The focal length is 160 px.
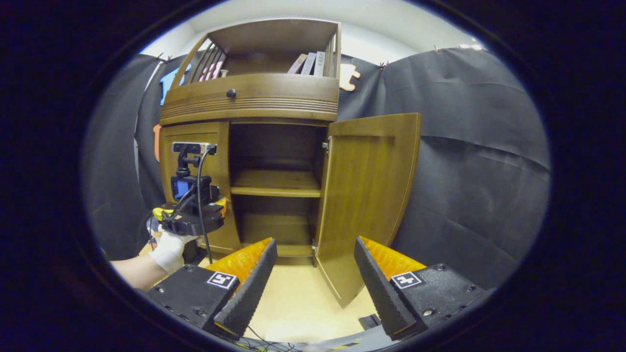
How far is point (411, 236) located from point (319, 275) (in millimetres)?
591

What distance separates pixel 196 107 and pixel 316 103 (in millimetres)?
344

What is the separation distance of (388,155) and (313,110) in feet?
0.869

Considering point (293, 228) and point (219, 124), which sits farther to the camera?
point (293, 228)

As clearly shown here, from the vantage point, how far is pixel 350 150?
305mm

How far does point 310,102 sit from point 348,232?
36.9 centimetres

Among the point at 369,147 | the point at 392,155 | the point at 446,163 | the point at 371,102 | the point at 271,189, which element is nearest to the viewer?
the point at 392,155

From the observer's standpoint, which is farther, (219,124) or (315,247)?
(315,247)

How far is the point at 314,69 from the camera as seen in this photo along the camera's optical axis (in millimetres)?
550

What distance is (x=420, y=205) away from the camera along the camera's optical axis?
2.306 feet

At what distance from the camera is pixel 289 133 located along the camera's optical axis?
27.70 inches

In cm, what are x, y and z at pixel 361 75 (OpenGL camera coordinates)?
(37.1, 89.3, -94.8)

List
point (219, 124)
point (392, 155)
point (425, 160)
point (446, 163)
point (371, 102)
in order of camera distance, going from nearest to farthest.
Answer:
point (392, 155)
point (219, 124)
point (446, 163)
point (425, 160)
point (371, 102)

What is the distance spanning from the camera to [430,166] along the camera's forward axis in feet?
2.154

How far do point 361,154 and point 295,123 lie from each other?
0.214 metres

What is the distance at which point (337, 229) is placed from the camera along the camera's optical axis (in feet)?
1.196

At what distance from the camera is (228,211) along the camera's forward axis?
16.80 inches

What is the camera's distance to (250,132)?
0.661m

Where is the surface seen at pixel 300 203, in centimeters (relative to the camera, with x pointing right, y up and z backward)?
(-6.7, -16.4, -81.0)

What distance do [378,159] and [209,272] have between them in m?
0.247

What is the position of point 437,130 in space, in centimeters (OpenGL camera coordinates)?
(63.9, 27.3, -58.8)

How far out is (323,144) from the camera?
41.0 centimetres

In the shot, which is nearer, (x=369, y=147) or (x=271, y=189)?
(x=369, y=147)
